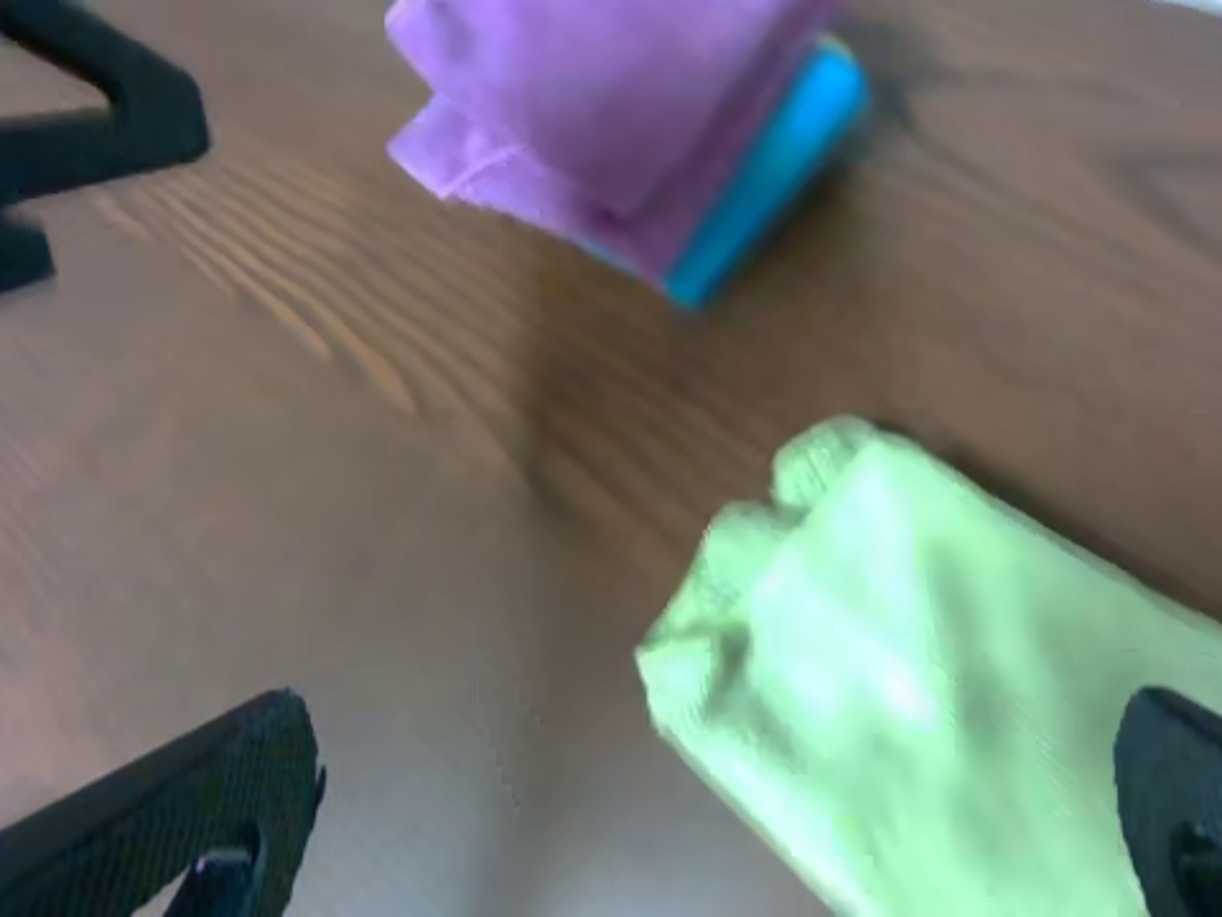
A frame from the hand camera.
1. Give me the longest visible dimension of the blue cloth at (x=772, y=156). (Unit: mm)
118 millimetres
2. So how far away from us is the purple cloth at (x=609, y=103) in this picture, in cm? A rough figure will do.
30 centimetres
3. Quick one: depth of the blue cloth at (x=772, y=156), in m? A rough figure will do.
0.33 metres
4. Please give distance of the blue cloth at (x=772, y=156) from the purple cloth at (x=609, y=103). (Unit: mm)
67 millimetres
